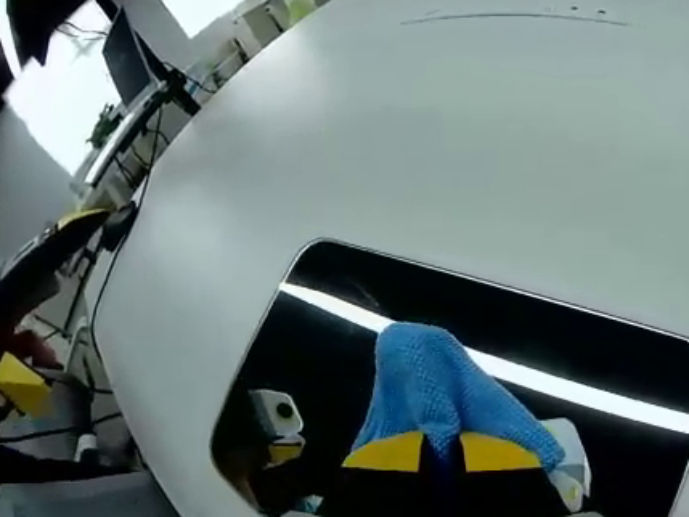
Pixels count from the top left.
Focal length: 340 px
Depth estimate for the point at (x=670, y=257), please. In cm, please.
10.6
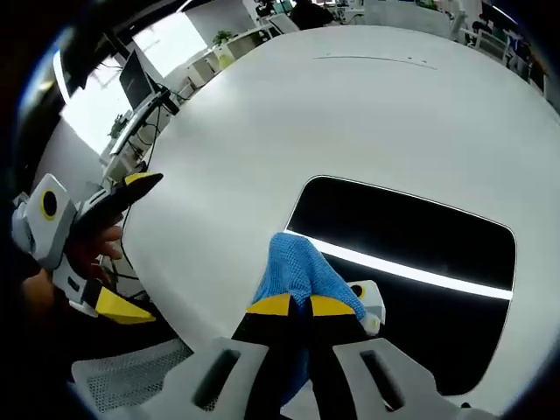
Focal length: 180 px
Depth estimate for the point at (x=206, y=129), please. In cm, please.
31.3
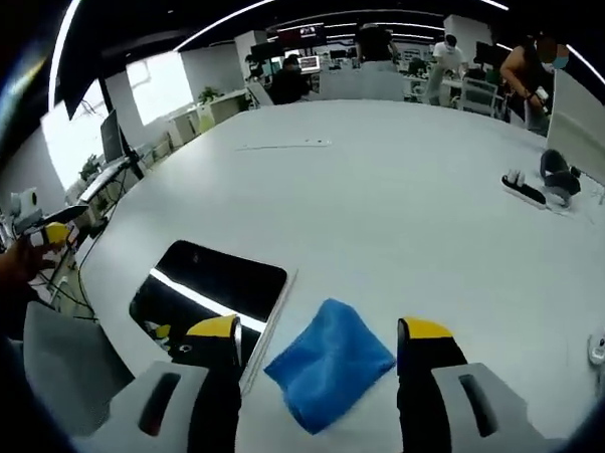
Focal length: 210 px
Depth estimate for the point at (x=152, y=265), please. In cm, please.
28.9
